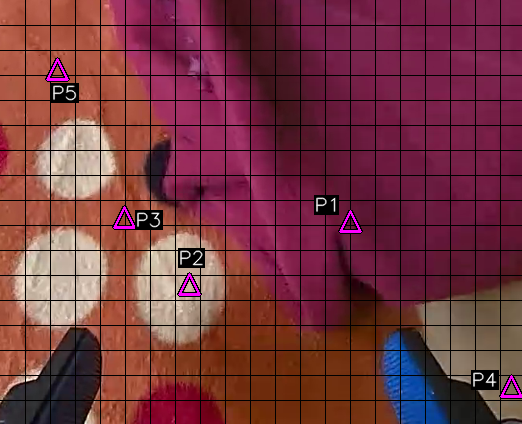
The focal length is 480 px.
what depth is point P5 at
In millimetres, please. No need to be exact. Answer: 193
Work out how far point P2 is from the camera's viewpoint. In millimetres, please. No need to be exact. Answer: 158
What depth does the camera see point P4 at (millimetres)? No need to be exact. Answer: 159
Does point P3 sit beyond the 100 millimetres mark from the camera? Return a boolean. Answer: true
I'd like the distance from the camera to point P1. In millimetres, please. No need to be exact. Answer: 158
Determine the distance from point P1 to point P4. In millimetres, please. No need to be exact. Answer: 92
